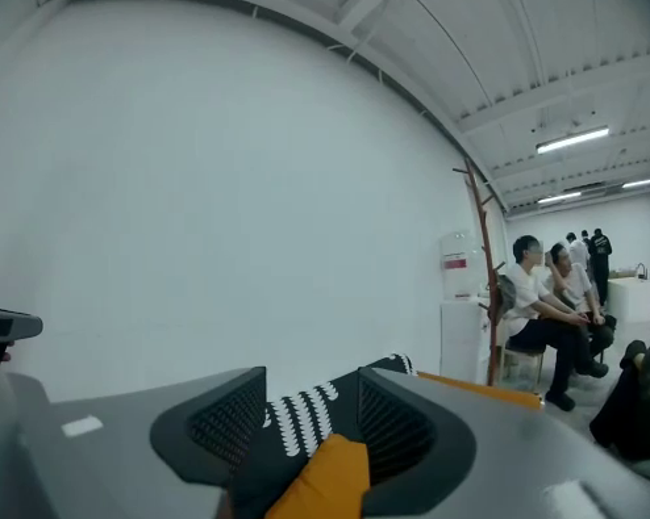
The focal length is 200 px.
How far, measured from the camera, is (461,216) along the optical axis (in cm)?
183.9

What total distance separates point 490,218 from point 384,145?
11.893 ft

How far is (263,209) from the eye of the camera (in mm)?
642

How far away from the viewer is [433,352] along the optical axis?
117.3 cm

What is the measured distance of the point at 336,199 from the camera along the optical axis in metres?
0.838

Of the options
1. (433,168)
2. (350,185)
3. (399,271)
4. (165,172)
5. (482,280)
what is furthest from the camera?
(433,168)

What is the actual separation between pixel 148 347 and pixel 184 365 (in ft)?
0.371

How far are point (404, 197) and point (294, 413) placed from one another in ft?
4.051

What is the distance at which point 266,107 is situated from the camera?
0.706 meters

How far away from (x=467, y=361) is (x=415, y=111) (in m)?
2.227

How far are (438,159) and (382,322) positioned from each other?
1.750 meters

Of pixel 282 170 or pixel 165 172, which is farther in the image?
pixel 282 170

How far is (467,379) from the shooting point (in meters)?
1.054

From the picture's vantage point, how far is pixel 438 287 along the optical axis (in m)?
1.298

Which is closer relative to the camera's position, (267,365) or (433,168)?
(267,365)

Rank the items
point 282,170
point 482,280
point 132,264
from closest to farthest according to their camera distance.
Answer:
point 132,264 < point 282,170 < point 482,280

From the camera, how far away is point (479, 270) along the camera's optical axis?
117.7 centimetres

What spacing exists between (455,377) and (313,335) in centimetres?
118.9

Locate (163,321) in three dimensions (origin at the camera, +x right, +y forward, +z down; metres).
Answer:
(-0.429, 0.421, 0.161)

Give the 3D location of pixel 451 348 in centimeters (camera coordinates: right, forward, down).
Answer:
(89.0, 118.5, 60.5)

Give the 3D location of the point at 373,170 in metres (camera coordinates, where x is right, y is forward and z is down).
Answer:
(0.262, 1.030, -0.485)

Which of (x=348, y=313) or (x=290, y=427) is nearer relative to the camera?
(x=290, y=427)

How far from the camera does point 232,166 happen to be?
596 mm
